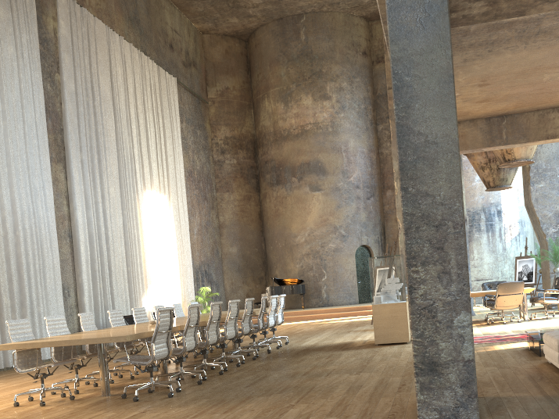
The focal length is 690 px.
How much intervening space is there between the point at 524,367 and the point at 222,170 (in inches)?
846

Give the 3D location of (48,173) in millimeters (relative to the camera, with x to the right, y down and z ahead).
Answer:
(-5148, -787, 15558)

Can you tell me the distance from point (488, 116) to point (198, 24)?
1758 cm

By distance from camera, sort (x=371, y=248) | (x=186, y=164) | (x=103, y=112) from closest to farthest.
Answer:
(x=103, y=112)
(x=186, y=164)
(x=371, y=248)

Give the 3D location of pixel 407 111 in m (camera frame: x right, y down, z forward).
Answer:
(0.94, -0.71, 5.25)

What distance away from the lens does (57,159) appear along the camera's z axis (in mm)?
16321

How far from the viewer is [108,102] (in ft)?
62.5

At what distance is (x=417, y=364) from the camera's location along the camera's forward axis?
16.6ft

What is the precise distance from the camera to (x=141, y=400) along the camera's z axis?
747 centimetres

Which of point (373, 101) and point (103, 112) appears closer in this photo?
point (103, 112)

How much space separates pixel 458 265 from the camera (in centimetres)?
506

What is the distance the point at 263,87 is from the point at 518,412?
2423 cm

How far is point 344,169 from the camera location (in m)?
27.1

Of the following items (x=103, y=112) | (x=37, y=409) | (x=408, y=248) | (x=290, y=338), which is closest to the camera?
(x=408, y=248)

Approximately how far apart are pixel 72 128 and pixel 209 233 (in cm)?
1036

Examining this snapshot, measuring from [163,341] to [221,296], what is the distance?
63.3 ft

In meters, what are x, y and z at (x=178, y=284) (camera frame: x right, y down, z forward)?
(-3.27, 2.44, 22.17)

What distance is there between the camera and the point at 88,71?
59.4 feet

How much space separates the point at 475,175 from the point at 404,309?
1510 centimetres

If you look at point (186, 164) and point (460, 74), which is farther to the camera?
point (186, 164)

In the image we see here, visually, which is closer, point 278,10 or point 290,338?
point 290,338

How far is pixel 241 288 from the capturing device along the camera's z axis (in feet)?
91.3

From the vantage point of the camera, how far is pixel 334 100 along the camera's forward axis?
27334 millimetres
